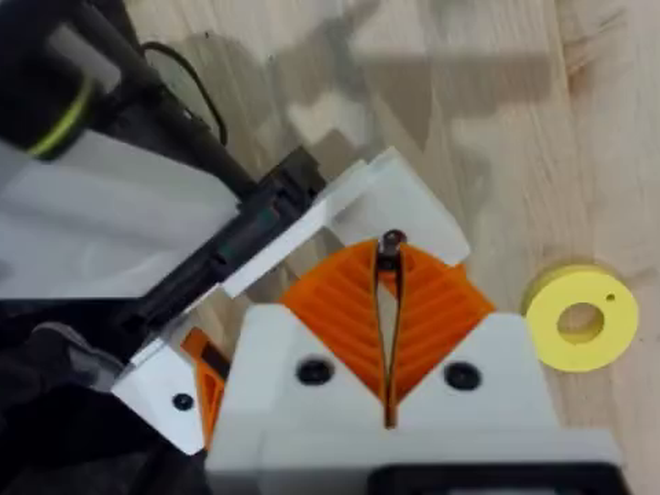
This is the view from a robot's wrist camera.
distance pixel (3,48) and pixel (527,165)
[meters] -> About 0.347 m
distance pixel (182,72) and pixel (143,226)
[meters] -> About 0.242 m
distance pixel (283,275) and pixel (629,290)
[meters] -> About 0.270 m
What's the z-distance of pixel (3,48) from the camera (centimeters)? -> About 7.9 cm
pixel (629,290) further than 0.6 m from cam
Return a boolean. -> False
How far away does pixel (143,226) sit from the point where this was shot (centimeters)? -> About 16.5 cm
